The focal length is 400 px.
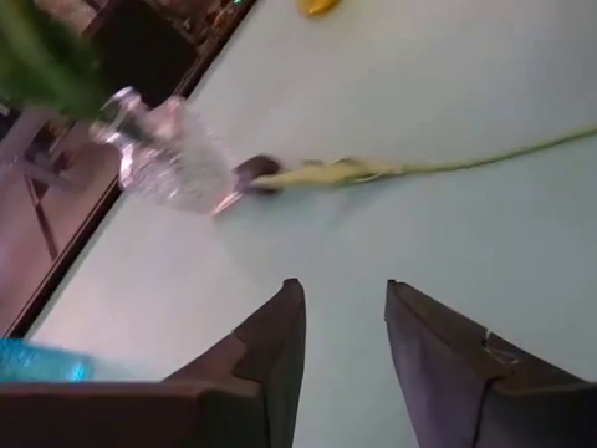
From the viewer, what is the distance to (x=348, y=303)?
264 millimetres

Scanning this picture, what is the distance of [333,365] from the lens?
0.821 ft

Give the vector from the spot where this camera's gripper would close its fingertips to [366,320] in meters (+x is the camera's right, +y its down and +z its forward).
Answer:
(0.029, 0.040, 0.141)

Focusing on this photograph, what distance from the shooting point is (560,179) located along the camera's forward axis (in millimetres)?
218

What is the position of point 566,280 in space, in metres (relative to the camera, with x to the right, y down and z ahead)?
(0.133, 0.028, 0.195)

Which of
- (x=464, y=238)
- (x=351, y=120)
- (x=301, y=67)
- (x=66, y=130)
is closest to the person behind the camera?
(x=464, y=238)

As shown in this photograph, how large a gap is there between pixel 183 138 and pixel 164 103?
0.038 m

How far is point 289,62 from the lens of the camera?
43.6cm

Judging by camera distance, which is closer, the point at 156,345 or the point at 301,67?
the point at 156,345

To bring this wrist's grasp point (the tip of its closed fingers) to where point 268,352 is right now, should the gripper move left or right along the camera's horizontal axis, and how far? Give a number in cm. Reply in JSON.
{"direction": "left", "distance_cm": 1.9}

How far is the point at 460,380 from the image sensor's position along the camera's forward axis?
64mm

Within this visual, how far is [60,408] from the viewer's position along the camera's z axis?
0.035m

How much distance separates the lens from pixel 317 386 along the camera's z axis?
0.823ft

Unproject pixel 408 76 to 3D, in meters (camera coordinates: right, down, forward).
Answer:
(0.089, -0.119, 0.322)

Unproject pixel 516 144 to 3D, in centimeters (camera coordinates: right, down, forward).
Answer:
(13.4, -4.8, 24.2)

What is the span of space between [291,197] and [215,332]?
0.127 meters

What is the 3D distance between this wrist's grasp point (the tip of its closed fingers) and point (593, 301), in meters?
0.148

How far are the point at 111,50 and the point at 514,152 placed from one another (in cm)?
266.7

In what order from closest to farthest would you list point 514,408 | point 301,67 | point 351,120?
point 514,408
point 351,120
point 301,67

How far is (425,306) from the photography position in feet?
0.286

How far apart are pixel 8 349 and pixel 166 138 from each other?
0.792ft

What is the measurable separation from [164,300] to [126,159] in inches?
5.35

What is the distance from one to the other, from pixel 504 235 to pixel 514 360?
18.0 cm

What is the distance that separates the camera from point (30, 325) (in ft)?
1.707

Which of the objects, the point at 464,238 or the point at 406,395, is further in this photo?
the point at 464,238

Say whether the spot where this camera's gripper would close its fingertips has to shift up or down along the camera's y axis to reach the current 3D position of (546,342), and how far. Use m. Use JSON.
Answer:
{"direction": "down", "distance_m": 0.037}

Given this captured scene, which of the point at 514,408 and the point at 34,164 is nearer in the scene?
the point at 514,408
